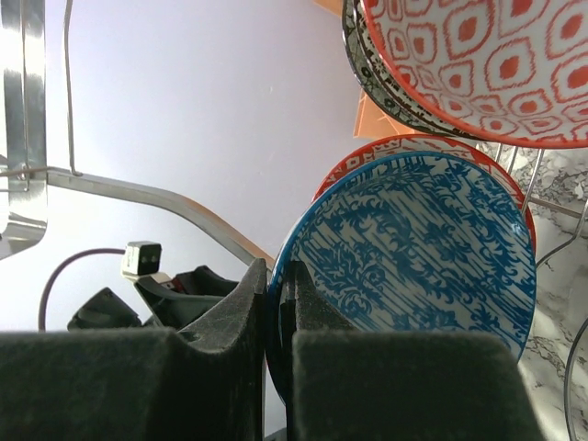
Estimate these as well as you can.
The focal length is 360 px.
Which one's nearer, the blue bowl at (x=413, y=248) or the red bowl at (x=487, y=64)? -> the red bowl
Of the spot at (x=334, y=320) and the spot at (x=562, y=120), which sits deeper in the scene? -> the spot at (x=562, y=120)
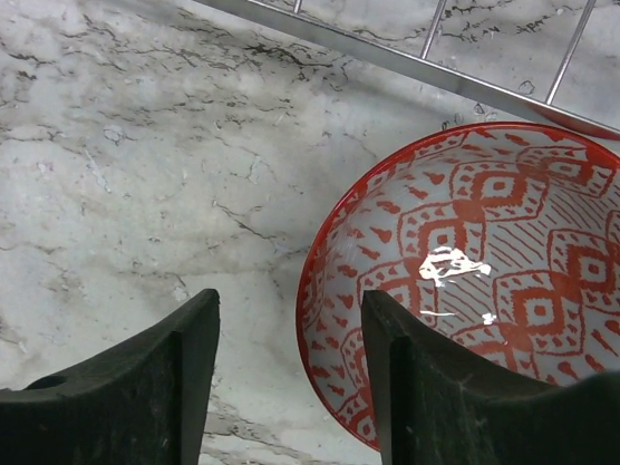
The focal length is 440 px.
Which one's nearer, the spot at (x=261, y=49) or the spot at (x=582, y=184)? -> the spot at (x=582, y=184)
Of the spot at (x=514, y=387) and the red-patterned bowl at (x=487, y=277), which sits deeper in the scene? -> the red-patterned bowl at (x=487, y=277)
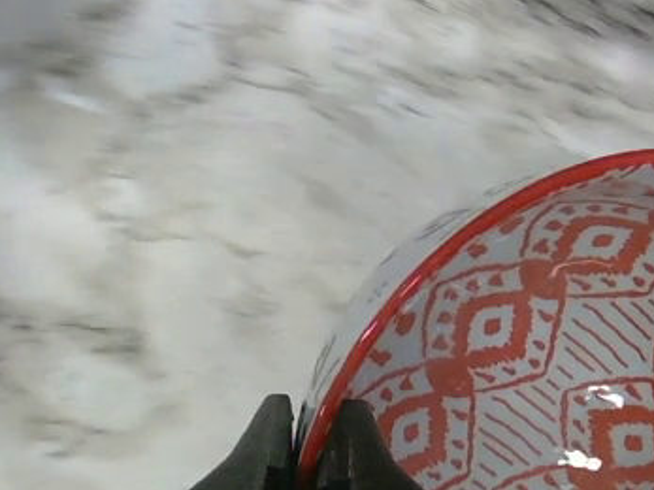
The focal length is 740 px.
Which one's nearer, the red bowl at (x=611, y=372) or the spot at (x=38, y=477)? -> the red bowl at (x=611, y=372)
